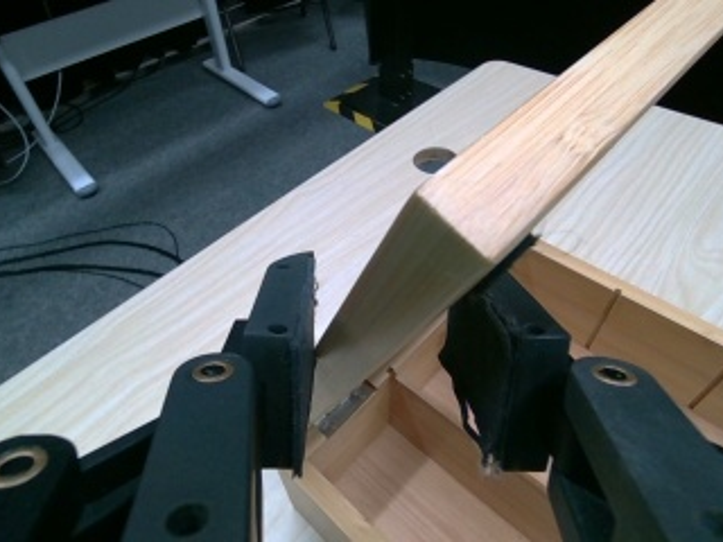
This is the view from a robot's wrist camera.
How far away does the point at (663,132) sit from the point where this was shot?
(A) 56.0 cm
(B) 17.9 cm
(C) 26.2 cm
(D) 38.3 cm
-> A
Find out if the point at (385,418) is farther than 50 cm from the camera
(A) No
(B) Yes
-> A
Depth comparison between the point at (577,272) and the point at (613,229): which is farther?
(A) the point at (613,229)
(B) the point at (577,272)
-> A
Could you figure out which of the point at (218,84) and the point at (41,28) is farther away?
(A) the point at (41,28)
(B) the point at (218,84)
-> B
Depth reading at the point at (654,175)?
(A) 51.0 cm
(B) 82.4 cm
-> A
